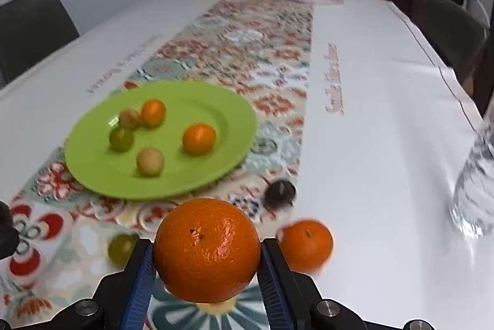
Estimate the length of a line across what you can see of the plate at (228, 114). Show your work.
Actual size: about 21.5 cm
Opposite edges: (63, 152), (257, 128)
Size in the image = sqrt((257 - 63)^2 + (152 - 128)^2) = 195 px
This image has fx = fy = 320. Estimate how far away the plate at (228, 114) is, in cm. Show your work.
Distance = focal length * actual size / size in the image = 320 * 21.5 / 195 = 35.3 cm
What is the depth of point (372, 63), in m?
0.503
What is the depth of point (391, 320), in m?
0.182
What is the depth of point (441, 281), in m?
0.196
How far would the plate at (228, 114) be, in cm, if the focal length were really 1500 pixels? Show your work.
Distance = focal length * actual size / size in the image = 1500 * 21.5 / 195 = 165.4 cm
